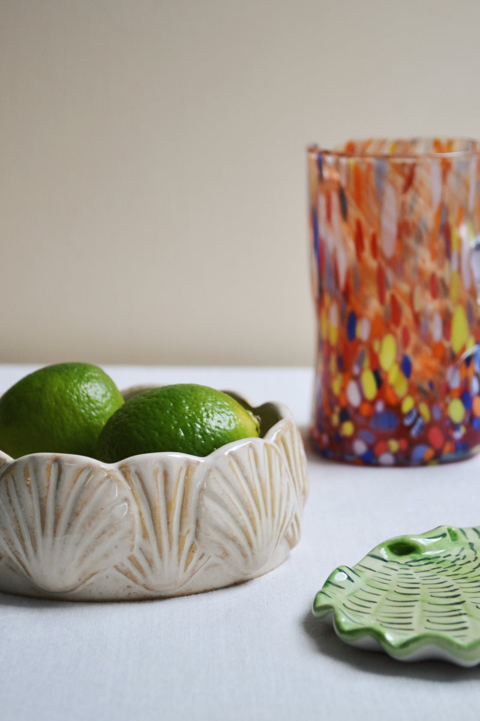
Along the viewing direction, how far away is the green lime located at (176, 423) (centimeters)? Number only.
48

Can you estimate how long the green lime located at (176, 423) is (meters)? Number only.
0.06

